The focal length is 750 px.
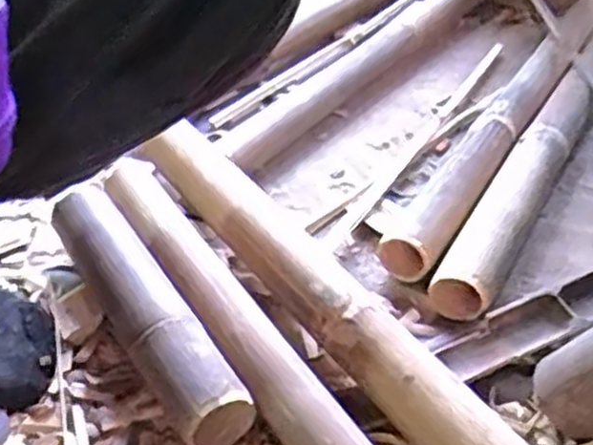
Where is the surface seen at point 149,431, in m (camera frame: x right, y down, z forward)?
(-0.108, 0.152, 0.551)

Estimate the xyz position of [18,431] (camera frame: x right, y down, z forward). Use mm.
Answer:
(-201, 151, 541)

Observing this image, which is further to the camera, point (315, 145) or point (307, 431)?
point (315, 145)

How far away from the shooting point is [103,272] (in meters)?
0.595

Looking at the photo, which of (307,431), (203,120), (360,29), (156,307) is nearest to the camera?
(307,431)

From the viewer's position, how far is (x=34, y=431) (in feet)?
1.776

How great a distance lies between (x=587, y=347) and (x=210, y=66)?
0.326 m

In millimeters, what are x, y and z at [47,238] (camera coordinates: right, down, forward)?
(-239, 15, 715)

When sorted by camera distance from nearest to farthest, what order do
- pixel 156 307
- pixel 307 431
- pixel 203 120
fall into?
1. pixel 307 431
2. pixel 156 307
3. pixel 203 120

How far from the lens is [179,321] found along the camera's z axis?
561 millimetres

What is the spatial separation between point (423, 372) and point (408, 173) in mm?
346

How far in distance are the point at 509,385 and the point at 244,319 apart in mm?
216

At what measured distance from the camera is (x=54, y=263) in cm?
66.7

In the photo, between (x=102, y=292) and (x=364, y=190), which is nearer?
(x=102, y=292)

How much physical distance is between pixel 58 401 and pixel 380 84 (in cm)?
57.8

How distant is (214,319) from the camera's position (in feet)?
1.872

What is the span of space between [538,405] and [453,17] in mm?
708

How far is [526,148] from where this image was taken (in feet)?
2.592

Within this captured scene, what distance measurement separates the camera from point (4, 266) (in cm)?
66.2

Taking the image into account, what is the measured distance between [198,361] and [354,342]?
0.370ft

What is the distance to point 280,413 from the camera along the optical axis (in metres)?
0.521

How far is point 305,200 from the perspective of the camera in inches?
30.82
